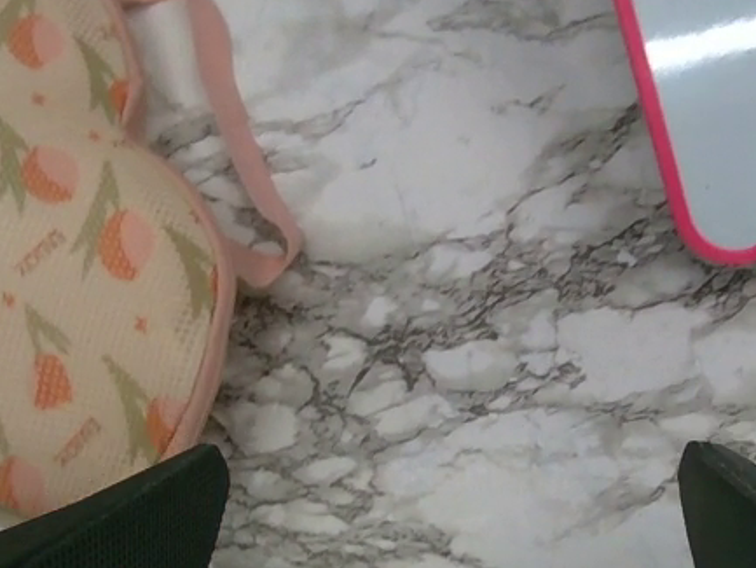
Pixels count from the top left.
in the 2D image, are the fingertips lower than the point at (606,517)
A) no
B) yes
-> A)
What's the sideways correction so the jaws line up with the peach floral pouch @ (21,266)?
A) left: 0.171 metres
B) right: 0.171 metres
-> A)
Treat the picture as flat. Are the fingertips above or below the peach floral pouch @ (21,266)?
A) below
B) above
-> A)
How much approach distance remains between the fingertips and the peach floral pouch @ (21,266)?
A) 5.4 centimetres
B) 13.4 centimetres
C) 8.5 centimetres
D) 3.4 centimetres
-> B)
